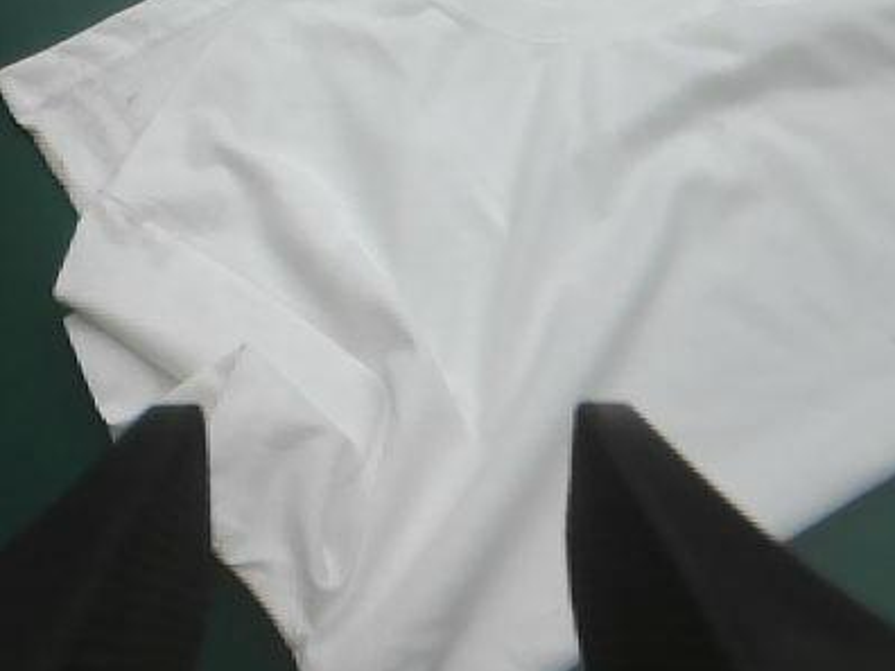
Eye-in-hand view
[request] Find: distance between gripper tips and the T-shirt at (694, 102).
Options: 38.0 cm | 21.7 cm
[reply] 38.0 cm
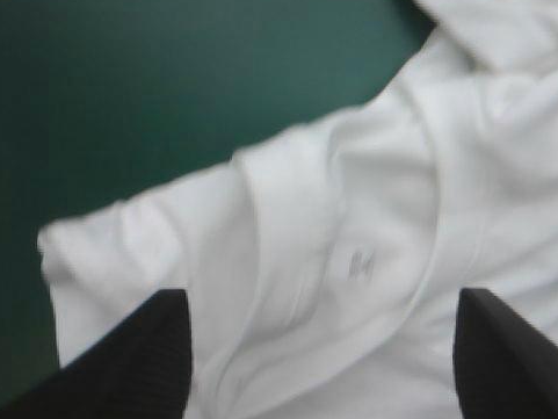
[request] Find: distance between gripper tips and the white cloth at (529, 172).
Options: 28.6 cm | 16.1 cm
[reply] 16.1 cm
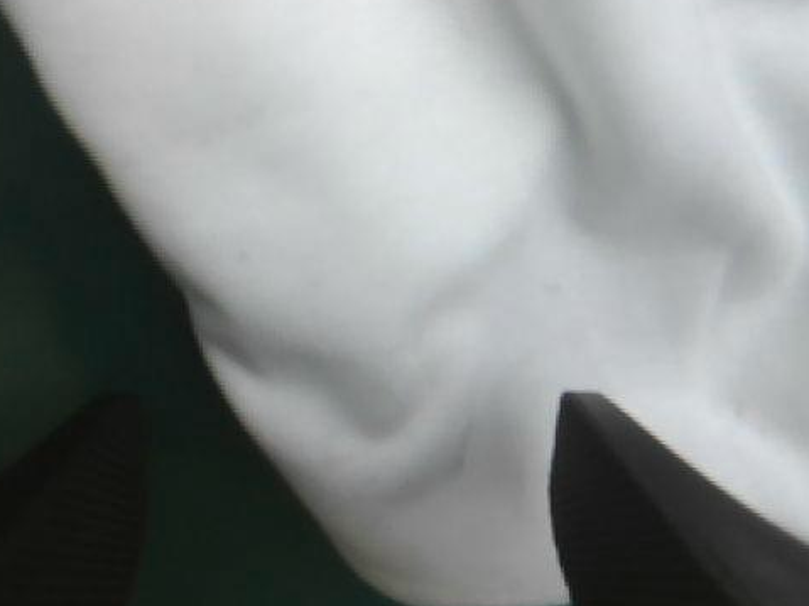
[request] Find: distance between gripper tips and the white cloth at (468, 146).
Options: 4.7 cm | 2.3 cm | 1.1 cm | 0.6 cm
[reply] 4.7 cm
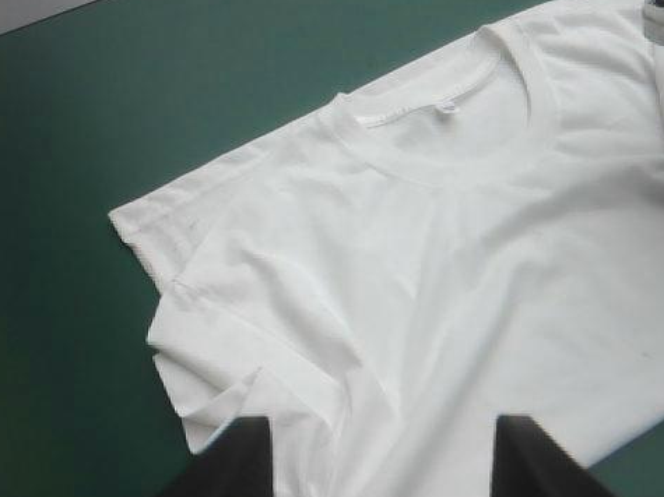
[request] Find: distance between gripper tips and the T-shirt at (481, 239).
Options: 12.0 cm | 21.3 cm | 6.8 cm | 37.9 cm
[reply] 37.9 cm
